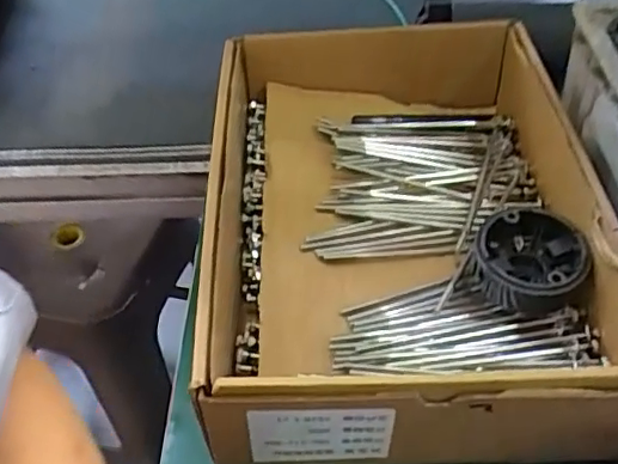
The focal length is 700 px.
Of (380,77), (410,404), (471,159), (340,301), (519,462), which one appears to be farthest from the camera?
(380,77)

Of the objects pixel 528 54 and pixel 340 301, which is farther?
pixel 528 54

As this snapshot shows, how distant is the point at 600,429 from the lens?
392 millimetres

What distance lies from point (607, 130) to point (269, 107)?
0.955ft

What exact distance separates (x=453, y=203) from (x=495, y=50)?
0.169m

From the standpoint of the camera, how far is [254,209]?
21.83 inches

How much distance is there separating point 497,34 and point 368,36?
11.4cm

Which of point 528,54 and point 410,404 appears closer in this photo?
point 410,404

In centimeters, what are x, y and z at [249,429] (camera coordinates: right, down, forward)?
(-3.3, 11.0, 38.7)

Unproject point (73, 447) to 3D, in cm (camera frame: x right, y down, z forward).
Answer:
(-11.5, 10.5, 33.7)

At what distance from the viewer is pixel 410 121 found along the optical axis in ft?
2.000

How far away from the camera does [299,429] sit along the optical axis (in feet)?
1.282

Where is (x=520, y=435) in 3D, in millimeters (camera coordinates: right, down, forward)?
(121, 117, 401)

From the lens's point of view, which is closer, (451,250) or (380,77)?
(451,250)

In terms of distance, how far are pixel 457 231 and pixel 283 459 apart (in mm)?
214

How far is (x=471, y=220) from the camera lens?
529 mm

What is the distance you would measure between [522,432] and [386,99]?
36.3 centimetres

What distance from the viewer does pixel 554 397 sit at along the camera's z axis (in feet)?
1.214

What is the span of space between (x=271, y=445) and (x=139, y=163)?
0.354 m

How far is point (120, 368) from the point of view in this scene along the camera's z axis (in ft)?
3.236

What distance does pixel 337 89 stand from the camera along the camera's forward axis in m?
0.660

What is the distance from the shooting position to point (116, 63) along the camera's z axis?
98.6cm

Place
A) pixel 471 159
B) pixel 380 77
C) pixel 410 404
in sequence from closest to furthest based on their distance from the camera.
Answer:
pixel 410 404 → pixel 471 159 → pixel 380 77
